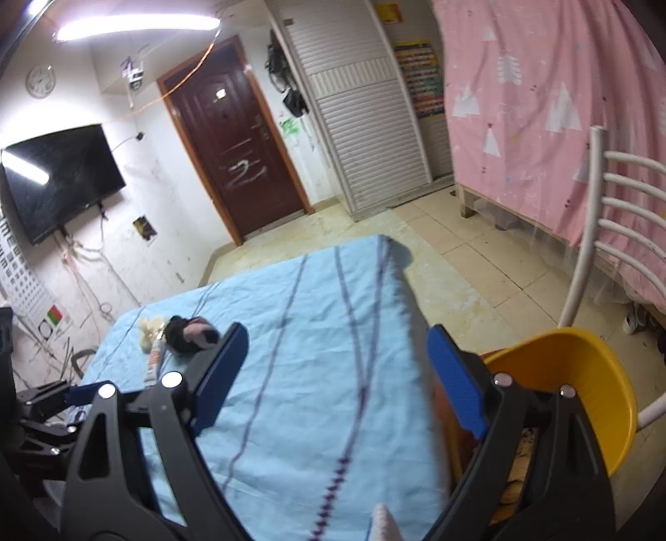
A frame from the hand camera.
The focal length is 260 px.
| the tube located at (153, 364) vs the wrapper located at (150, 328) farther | the wrapper |
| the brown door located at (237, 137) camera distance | 2.1 m |
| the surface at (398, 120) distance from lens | 1.7 m |
